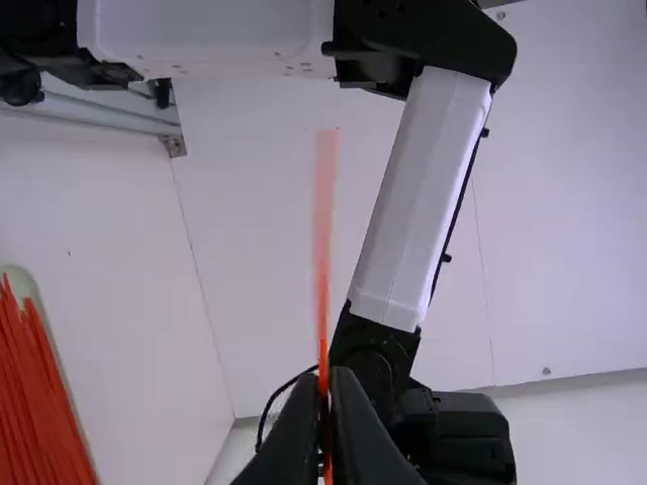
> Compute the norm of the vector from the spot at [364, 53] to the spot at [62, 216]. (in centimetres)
43.2cm
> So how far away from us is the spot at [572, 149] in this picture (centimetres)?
76.7cm
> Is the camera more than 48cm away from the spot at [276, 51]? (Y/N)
N
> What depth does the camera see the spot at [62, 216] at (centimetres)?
49.5cm
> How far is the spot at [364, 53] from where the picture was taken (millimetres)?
275mm
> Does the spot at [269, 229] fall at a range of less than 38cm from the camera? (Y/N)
N
